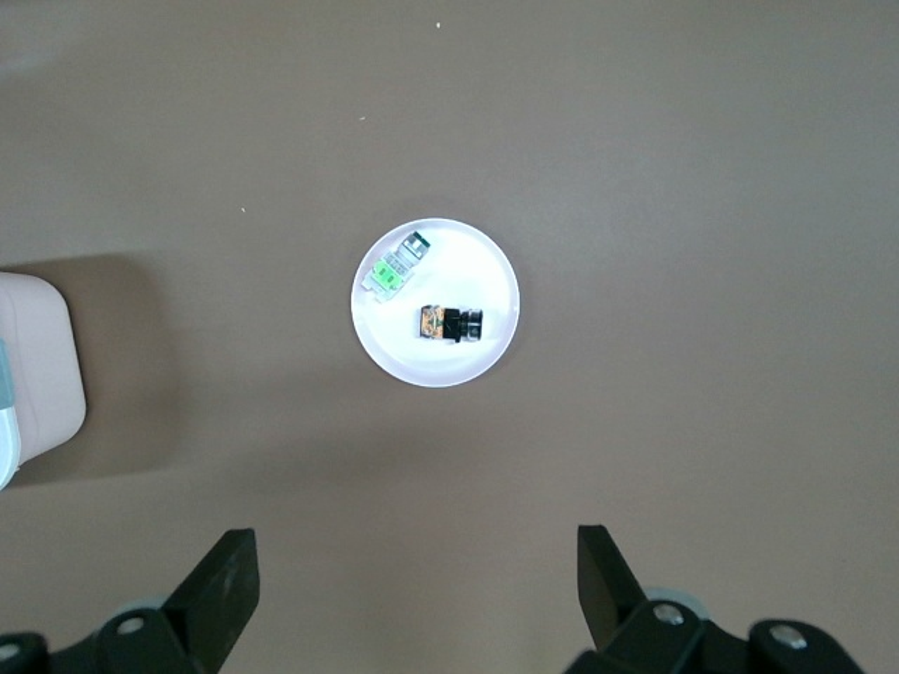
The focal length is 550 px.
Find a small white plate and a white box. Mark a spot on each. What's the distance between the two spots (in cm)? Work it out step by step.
Small white plate: pixel (476, 368), depth ≈ 60.7 cm
White box: pixel (40, 368), depth ≈ 55.1 cm
Offset across the image ≈ 44.9 cm
Depth offset = 60.7 - 55.1 = 5.6 cm
Straight-line distance = √(offset across the image² + depth offset²) = √(44.9² + 5.6²) = 45.2 cm
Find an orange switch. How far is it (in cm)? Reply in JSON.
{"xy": [450, 323], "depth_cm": 59.2}
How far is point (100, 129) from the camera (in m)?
0.60
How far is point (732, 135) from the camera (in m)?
0.59
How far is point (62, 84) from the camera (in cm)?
59.9
